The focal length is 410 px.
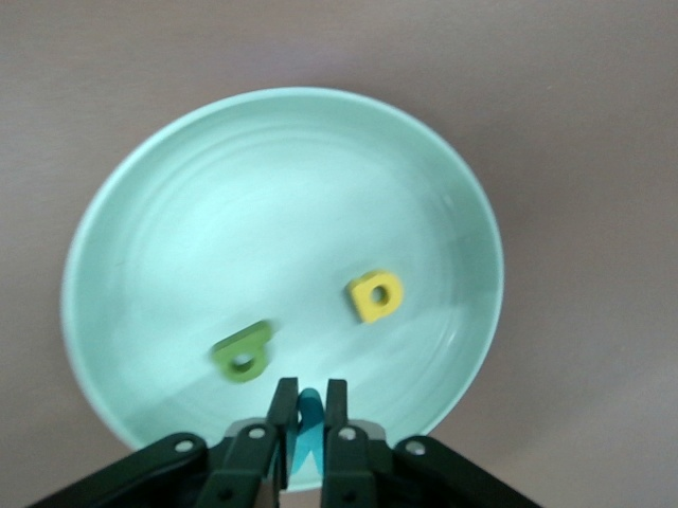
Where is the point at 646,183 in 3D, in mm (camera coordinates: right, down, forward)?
(184, -43, 244)

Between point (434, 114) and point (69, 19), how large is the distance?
16.2 cm

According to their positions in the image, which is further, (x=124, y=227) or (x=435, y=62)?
(x=435, y=62)

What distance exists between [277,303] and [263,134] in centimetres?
8.2

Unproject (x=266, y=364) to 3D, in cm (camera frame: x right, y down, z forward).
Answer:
(-3.9, 5.7, 21.3)

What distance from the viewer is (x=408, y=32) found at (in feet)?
0.624

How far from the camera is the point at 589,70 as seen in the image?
0.708 ft

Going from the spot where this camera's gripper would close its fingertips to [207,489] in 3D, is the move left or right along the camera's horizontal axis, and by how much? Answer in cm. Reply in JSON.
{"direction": "left", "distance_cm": 1.9}

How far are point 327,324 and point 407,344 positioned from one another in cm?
4.9

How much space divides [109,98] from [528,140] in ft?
0.669

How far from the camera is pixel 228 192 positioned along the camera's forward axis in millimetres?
186

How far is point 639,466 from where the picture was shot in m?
0.319

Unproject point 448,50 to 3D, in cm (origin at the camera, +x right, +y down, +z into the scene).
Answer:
(5.2, -9.9, 19.7)

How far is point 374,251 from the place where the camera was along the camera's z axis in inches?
8.33

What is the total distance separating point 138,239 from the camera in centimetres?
17.8

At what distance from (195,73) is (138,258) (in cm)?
8.5

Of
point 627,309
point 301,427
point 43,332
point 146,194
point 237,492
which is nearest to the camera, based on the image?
point 237,492

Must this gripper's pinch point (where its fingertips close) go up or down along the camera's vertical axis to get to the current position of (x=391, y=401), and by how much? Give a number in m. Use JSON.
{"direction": "down", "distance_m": 0.024}

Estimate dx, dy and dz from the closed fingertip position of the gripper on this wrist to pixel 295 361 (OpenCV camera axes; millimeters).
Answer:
(-14, -3, 56)

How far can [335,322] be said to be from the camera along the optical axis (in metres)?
0.219

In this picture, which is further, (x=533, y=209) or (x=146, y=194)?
(x=533, y=209)

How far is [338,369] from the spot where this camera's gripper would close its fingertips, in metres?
0.064

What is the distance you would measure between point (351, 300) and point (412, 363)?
0.180ft

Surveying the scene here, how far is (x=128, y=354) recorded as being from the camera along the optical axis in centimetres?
18.7

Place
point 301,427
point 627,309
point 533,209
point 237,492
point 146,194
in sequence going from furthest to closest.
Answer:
point 627,309
point 533,209
point 146,194
point 301,427
point 237,492

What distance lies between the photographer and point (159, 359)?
19.6 centimetres
